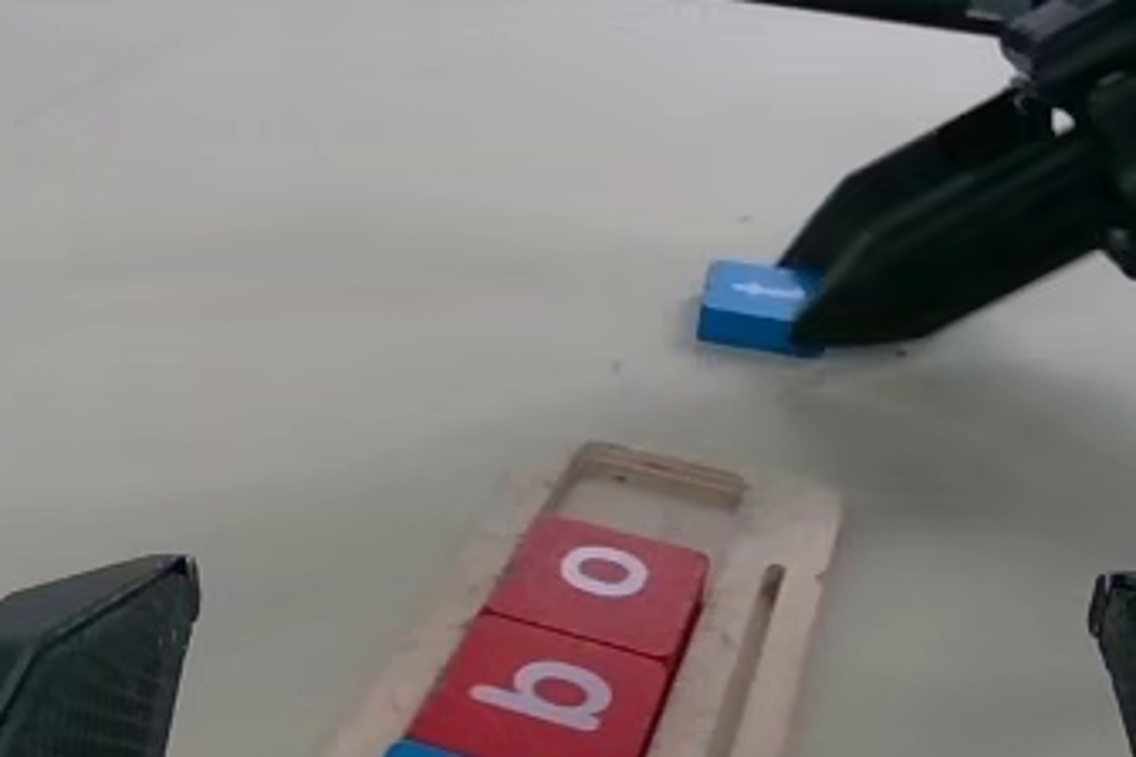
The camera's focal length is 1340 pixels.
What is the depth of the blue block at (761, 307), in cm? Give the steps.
Actual size ≈ 2.3 cm
Endpoints: (702, 302), (803, 312)
Size in pixels = sqrt((803 - 702)^2 + (312 - 302)^2) = 101 px
Distance = focal length * actual size / size in pixels = 1340 * 2.3 / 101 = 30.5 cm
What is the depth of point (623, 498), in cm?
25.7
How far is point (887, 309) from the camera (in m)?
0.299
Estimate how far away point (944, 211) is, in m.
0.291
